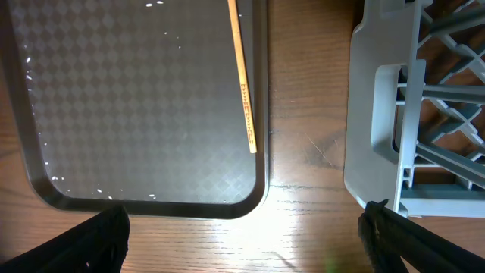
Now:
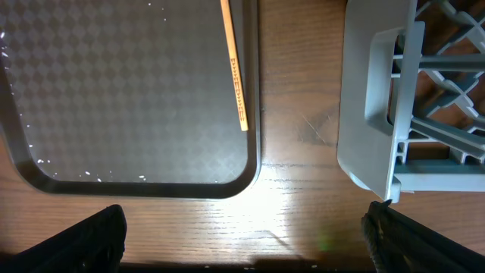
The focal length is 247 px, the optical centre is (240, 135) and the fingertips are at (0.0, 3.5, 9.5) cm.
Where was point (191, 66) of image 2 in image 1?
[203, 90]
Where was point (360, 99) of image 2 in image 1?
[366, 125]
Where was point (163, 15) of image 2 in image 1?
[178, 43]
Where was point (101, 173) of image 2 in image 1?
[113, 191]
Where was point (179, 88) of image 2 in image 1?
[190, 110]
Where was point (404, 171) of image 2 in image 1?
[411, 195]
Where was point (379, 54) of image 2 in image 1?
[383, 84]
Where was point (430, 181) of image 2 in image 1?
[438, 206]
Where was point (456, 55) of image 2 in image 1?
[459, 86]
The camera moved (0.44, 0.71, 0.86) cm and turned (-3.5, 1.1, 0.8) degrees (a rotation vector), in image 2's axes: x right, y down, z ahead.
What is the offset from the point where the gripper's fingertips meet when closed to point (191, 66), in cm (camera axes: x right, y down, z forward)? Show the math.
Same point in image 1: (203, 90)
Lens distortion: small
Corrected for the turn = (203, 90) rotated by (3.5, -1.1, -0.8) degrees = (197, 75)
Disparity in y = 75 - 66 = 9 px, too small to triangulate
Depth by eye: about 24.8 cm
Right of the camera = (x - centre x) * depth / focal length = (191 - 240) * 24.8 / 247 = -4.9 cm
Down from the camera = (y - centre y) * depth / focal length = (66 - 135) * 24.8 / 247 = -6.9 cm
Offset = (right, down, depth) - fingertips = (-4.9, -6.9, 24.8) - (0.0, 3.5, 9.5) = (-4.9, -10.4, 15.3) cm
If I closed now, would that point be between the fingertips? no
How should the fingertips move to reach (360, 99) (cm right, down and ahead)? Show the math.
Same point in image 1: (366, 125)
Lens distortion: small
Corrected for the turn = (366, 125) rotated by (3.5, -1.1, -0.8) degrees = (360, 108)
Disparity in y = 108 - 99 = 9 px, too small to triangulate
Depth by eye: about 19.2 cm
Right of the camera = (x - centre x) * depth / focal length = (360 - 240) * 19.2 / 247 = 9.3 cm
Down from the camera = (y - centre y) * depth / focal length = (99 - 135) * 19.2 / 247 = -2.8 cm
Offset = (right, down, depth) - fingertips = (9.3, -2.8, 19.2) - (0.0, 3.5, 9.5) = (9.3, -6.3, 9.7) cm
If I closed now, would that point be between the fingertips? no
